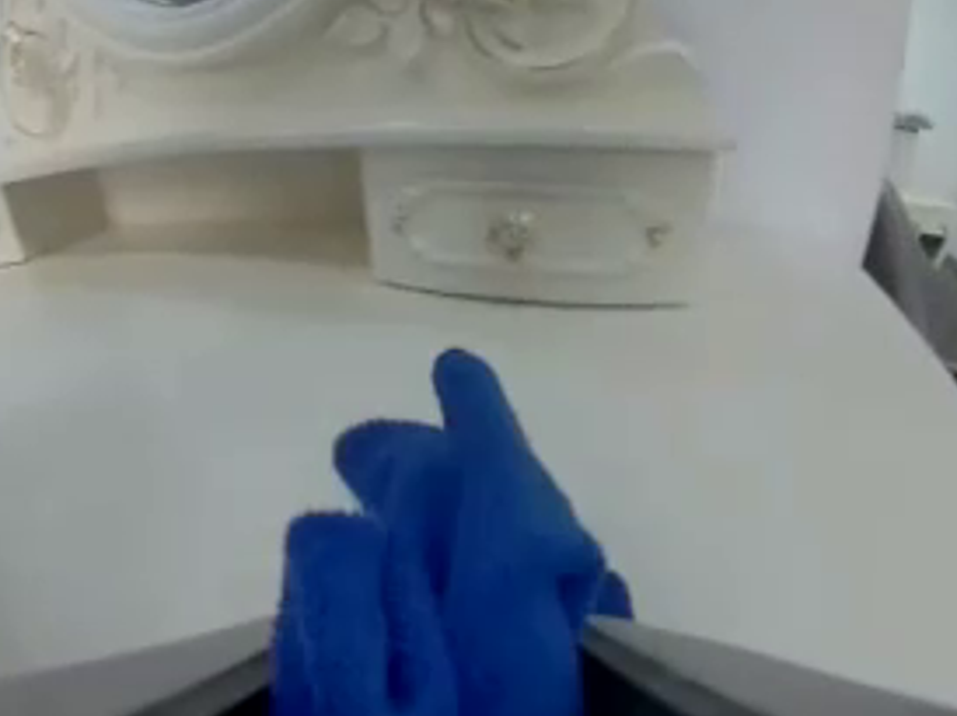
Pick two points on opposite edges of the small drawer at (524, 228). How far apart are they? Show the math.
Physical size ≈ 16.6 cm
Edge pixels: (371, 228), (700, 228)
Size in pixels = 700 - 371 = 329 px
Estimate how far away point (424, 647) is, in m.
0.069
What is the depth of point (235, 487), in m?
0.167
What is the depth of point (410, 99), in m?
0.350
